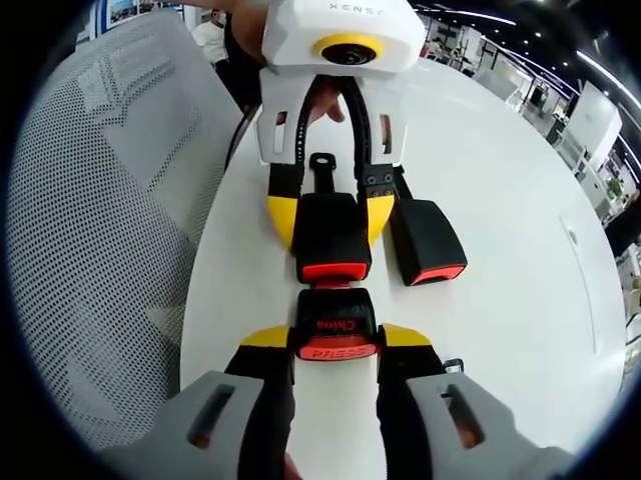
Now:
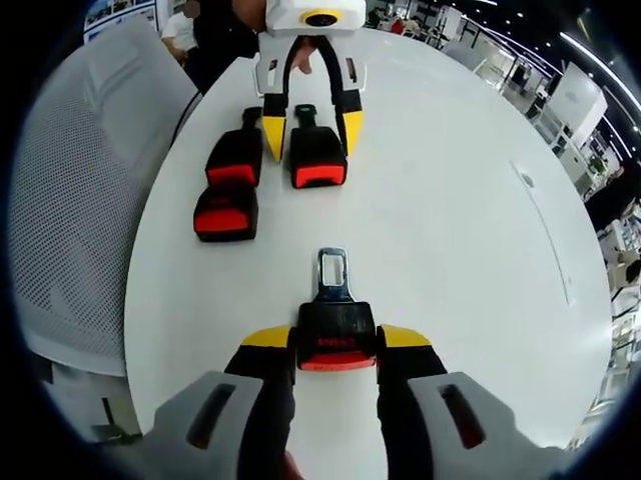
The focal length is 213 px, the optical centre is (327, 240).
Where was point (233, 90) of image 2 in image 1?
hidden
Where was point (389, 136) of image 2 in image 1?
[474, 206]
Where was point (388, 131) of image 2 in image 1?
[472, 199]
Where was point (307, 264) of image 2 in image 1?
hidden
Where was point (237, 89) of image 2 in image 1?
hidden
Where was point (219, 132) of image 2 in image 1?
hidden
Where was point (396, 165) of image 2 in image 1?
[485, 246]
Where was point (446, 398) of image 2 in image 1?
on the gripper
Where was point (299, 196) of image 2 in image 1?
[410, 296]
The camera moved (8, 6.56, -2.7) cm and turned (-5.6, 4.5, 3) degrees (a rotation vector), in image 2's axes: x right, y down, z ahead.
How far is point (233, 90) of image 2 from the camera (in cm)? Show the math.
Same point in image 1: hidden, so can't triangulate
Estimated depth ≈ 28.5 cm
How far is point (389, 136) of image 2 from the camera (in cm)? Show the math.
Same point in image 1: (474, 206)
Lens distortion: too large to triangulate
Estimated depth ≈ 25.1 cm
